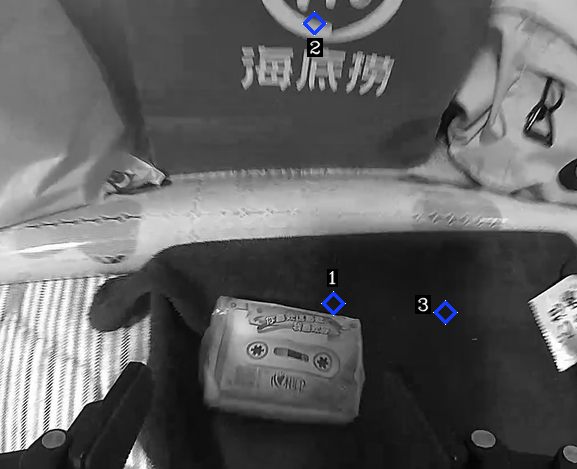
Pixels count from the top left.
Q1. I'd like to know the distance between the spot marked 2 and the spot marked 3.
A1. 7.7 inches.

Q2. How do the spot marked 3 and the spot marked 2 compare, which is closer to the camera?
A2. The spot marked 2.

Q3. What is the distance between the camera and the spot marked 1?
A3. 7.6 inches.

